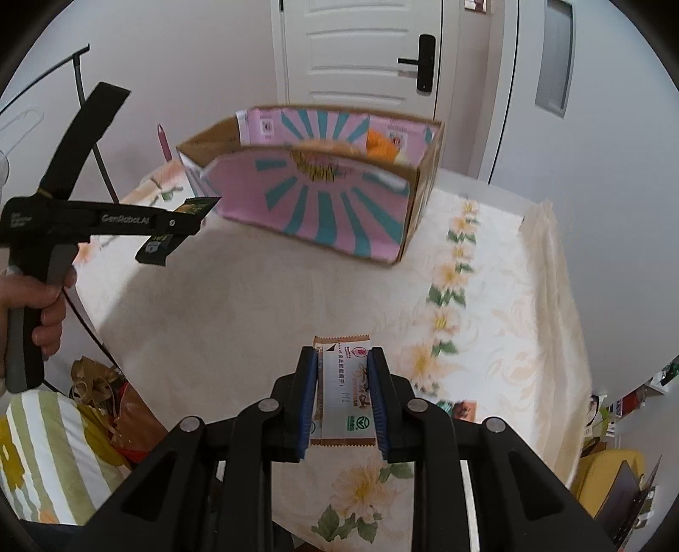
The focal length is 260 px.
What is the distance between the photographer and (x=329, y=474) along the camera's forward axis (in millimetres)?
130

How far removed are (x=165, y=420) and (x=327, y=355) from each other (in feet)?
0.47

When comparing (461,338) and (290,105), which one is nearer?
(461,338)

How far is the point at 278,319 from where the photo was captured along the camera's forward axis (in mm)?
208

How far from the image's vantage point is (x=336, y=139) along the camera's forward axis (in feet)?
1.11

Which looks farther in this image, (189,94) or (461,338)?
(189,94)

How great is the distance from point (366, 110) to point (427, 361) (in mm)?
313

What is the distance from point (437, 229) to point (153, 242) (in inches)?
11.71

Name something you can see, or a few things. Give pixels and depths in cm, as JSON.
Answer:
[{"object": "white snack bar", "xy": [343, 395], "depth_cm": 10.6}]

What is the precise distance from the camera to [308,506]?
0.378 ft

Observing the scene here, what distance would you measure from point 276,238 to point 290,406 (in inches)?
8.99

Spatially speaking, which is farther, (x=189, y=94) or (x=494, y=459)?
(x=189, y=94)

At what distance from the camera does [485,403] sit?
15.5cm

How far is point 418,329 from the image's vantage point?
7.86 inches

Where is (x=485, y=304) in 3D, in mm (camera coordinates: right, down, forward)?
(135, 13, 214)

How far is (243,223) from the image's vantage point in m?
0.30

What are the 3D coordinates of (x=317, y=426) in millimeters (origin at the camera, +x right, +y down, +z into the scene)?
(-9, 58, 101)

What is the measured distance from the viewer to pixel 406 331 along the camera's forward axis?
0.651 feet
